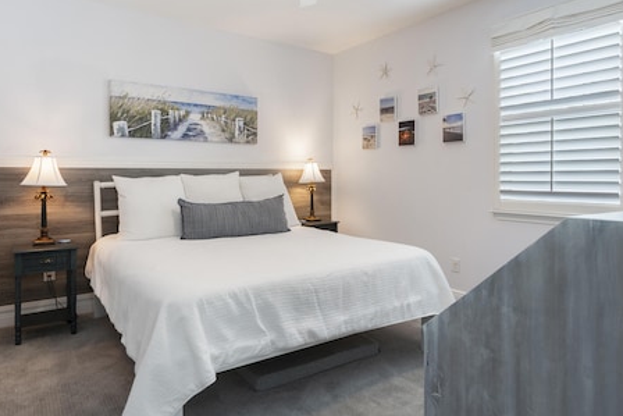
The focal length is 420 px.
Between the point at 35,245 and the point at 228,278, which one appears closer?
the point at 228,278

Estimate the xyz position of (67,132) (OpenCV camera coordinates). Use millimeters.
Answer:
(-1949, -600, 3160)

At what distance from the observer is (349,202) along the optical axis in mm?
4661

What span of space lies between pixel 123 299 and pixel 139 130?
1843mm

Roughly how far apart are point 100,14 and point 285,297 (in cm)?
285

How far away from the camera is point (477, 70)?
132 inches

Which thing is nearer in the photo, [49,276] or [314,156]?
[49,276]

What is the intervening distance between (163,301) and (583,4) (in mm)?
3081

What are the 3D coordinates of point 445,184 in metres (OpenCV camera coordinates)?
(1.14, -0.21, 3.67)

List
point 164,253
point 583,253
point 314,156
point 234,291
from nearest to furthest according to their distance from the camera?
point 583,253
point 234,291
point 164,253
point 314,156

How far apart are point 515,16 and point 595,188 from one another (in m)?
1.36

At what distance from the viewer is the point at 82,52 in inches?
125

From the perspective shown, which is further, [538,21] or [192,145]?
[192,145]

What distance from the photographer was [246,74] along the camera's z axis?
4080 mm

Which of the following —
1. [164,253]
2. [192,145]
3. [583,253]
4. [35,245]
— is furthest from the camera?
[192,145]

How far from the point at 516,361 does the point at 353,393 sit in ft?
5.49

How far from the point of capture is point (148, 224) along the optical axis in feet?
9.90

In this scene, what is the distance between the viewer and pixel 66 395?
6.97 ft

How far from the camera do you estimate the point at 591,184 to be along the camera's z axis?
9.25 feet

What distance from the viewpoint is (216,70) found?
3.87 meters

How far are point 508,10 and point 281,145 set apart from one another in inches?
91.9

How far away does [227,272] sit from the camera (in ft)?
6.78

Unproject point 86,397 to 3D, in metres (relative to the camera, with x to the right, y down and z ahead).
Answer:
(-1.15, 0.96, 2.12)
